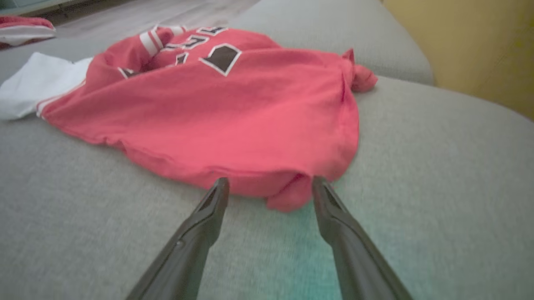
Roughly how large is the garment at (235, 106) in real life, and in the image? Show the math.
Real size ≈ 24.0 cm
Edge pixels: (90, 64), (357, 142)
Size in the image = √((357 − 90)² + (142 − 64)²) = 278 px
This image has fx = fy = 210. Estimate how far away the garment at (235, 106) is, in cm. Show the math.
Depth = focal length × real size ÷ size in the image = 210 × 24.0 ÷ 278 = 18.1 cm
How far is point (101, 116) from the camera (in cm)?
16.6
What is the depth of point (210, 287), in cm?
10.9
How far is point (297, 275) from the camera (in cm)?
11.4
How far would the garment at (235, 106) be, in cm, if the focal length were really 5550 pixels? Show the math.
Depth = focal length × real size ÷ size in the image = 5550 × 24.0 ÷ 278 = 479.1 cm
